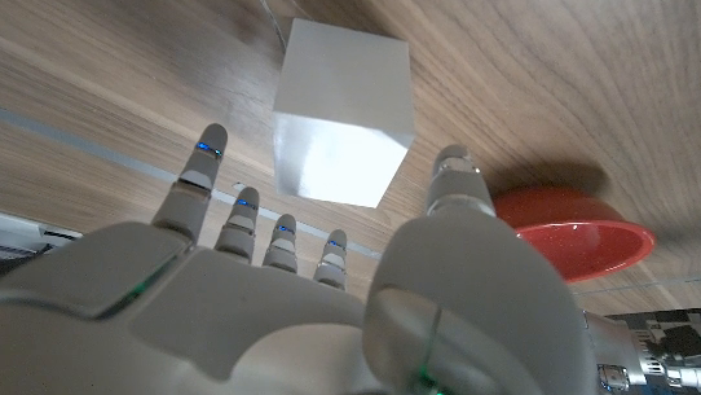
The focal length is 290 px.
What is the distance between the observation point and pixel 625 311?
624mm

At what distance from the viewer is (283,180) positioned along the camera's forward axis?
0.521 feet

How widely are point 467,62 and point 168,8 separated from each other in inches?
6.79

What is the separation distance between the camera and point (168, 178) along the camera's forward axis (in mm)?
287

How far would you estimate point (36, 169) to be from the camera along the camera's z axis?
281mm

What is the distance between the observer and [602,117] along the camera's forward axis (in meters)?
0.208

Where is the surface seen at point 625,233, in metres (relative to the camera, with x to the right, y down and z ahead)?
(0.233, 0.029, 0.257)

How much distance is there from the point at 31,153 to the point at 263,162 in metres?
0.226

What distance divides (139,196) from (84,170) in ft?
0.177

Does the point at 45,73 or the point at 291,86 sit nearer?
the point at 291,86

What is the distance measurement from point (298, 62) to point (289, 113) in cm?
3.1

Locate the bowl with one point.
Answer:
[574,241]

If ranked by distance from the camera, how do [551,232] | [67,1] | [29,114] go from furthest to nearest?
[551,232]
[29,114]
[67,1]

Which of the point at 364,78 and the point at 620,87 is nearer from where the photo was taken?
the point at 364,78

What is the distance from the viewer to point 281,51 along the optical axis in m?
0.173

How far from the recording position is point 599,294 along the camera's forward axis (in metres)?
0.543

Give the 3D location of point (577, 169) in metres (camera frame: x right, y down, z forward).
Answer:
(0.191, -0.022, 0.254)

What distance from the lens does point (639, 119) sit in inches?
8.23

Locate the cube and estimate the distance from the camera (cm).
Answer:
[342, 112], 12.8 cm
